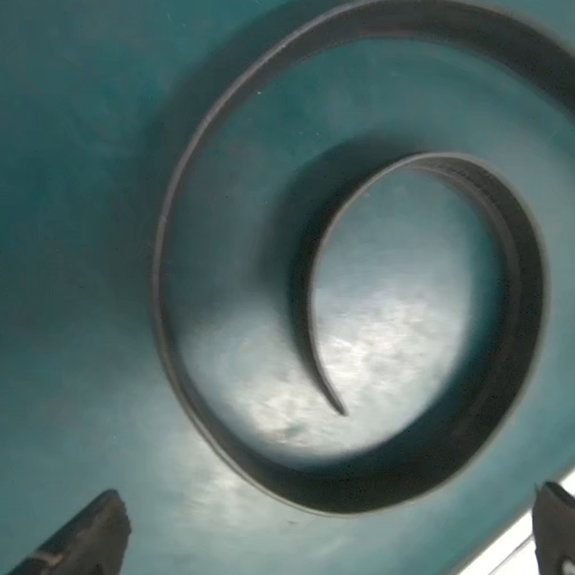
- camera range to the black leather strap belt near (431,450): 226 millimetres
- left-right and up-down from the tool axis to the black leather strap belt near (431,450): Right: 66 millimetres, down: 86 millimetres
